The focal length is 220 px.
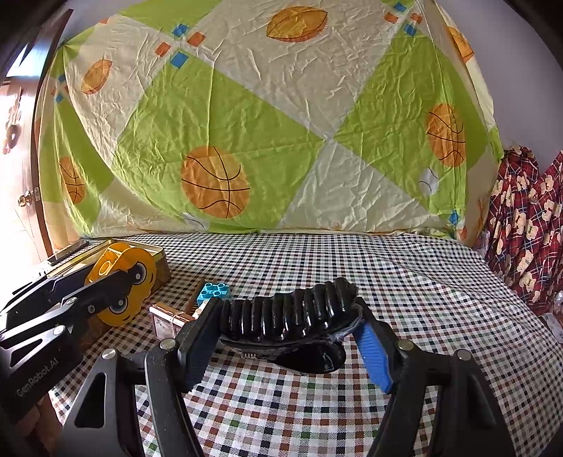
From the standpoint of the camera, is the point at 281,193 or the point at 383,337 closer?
the point at 383,337

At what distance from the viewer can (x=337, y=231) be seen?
47.5 cm

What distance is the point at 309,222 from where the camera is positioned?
471mm

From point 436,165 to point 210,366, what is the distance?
56.6cm

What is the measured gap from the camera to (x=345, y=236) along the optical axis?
18.27 inches

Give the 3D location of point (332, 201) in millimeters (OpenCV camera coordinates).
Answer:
(106, -58, 449)

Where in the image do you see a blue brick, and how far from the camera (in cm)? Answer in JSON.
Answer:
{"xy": [214, 291], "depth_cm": 23.4}

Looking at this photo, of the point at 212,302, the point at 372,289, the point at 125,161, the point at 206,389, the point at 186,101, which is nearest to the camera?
the point at 212,302

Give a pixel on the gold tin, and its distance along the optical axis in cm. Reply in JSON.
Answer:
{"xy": [160, 255], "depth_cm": 30.1}

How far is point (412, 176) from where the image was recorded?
419 millimetres

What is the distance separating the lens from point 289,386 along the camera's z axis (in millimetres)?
152

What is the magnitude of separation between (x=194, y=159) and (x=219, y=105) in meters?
0.126

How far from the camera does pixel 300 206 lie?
455 millimetres

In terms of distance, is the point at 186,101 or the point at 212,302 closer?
the point at 212,302

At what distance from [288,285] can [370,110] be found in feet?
1.254

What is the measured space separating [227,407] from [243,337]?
10.4cm

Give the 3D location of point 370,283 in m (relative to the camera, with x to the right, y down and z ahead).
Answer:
(0.133, 0.080, 0.301)

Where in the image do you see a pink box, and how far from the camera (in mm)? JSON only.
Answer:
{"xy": [169, 318], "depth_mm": 177}

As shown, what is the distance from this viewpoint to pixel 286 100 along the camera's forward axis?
0.386 metres

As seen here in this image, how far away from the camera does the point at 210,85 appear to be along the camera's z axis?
373mm
